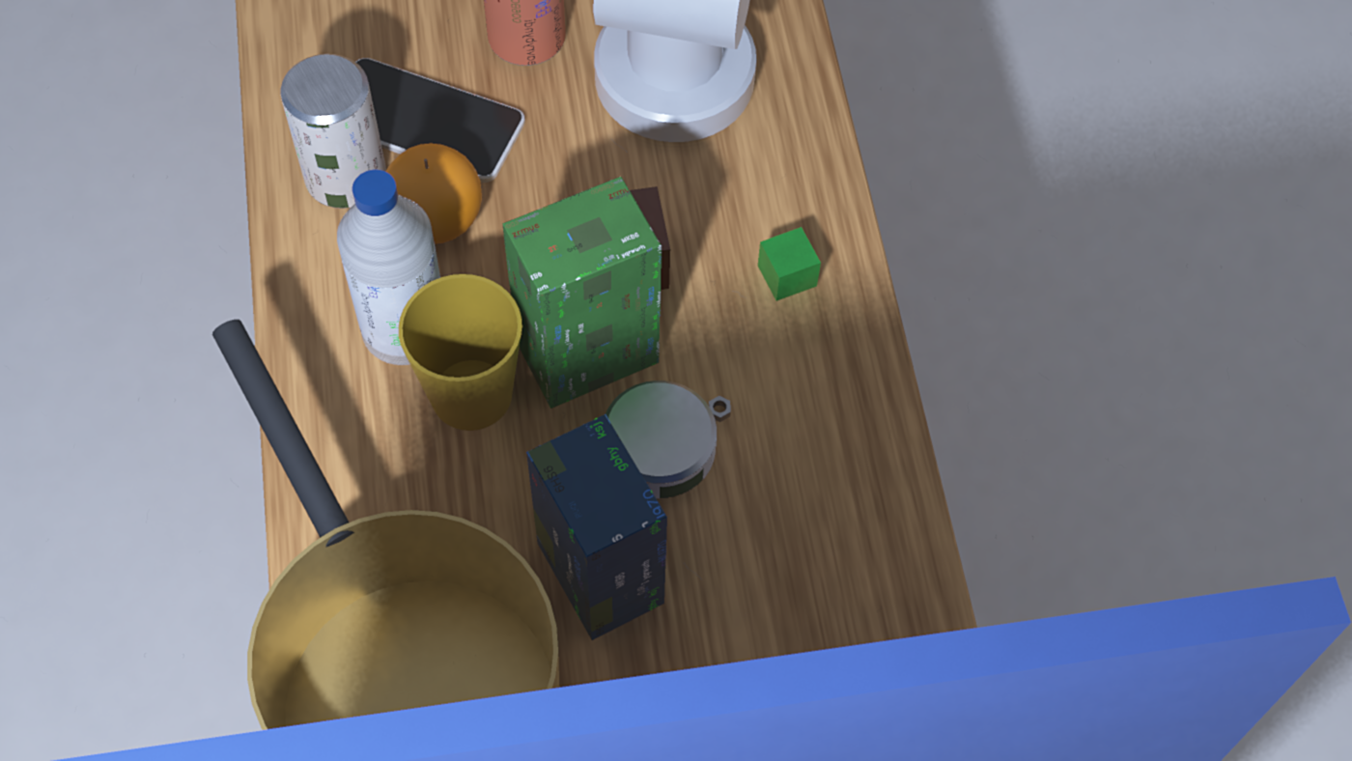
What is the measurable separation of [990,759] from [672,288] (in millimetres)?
687

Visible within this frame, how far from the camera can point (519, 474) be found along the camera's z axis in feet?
4.561

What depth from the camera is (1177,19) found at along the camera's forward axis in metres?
2.371

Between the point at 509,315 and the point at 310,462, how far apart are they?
7.44 inches

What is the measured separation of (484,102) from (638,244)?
317 mm

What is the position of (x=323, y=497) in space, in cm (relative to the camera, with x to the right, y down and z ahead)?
(-23.6, 7.9, 124.8)

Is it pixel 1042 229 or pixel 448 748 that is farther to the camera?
pixel 1042 229

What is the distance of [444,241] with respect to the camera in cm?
146.2

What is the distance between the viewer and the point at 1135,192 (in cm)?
224.5

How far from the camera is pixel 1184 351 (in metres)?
2.143

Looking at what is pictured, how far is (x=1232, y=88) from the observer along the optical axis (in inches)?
91.40

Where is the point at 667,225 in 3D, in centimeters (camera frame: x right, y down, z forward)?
(-0.7, -12.4, 149.7)

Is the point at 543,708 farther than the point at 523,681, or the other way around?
the point at 523,681

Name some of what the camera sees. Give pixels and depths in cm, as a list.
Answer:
- box (599,525): 120.4 cm
- pot (383,598): 133.8 cm

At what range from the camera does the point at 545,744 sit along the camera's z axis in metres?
0.721

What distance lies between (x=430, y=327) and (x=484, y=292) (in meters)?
0.053

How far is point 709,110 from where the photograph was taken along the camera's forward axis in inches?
59.40

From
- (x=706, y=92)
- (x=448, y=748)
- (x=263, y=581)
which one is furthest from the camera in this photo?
(x=263, y=581)
